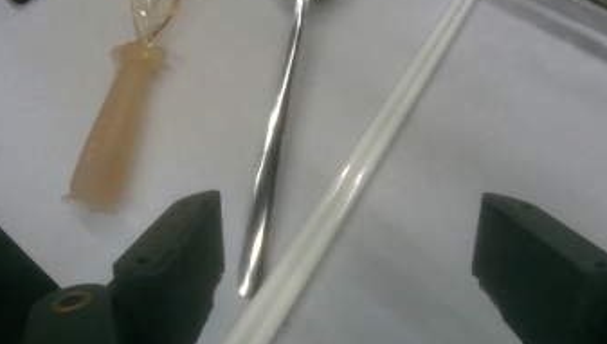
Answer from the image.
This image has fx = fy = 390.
From the viewpoint of this photo, the metal spoon at pixel <280, 144> is 17.0 cm away.
The metal spoon at pixel <280, 144> and the surface at <38, 262> are 11.1 cm apart.
The z-distance from the camera to the surface at <17, 269> is 19.0 cm.
